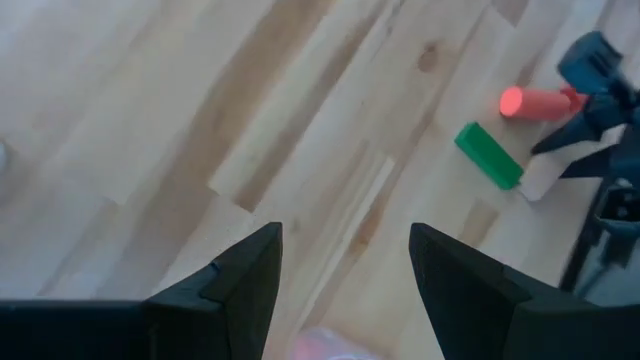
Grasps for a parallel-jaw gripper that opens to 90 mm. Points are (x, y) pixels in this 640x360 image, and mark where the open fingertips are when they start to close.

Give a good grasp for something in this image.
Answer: [[466, 177], [493, 125]]

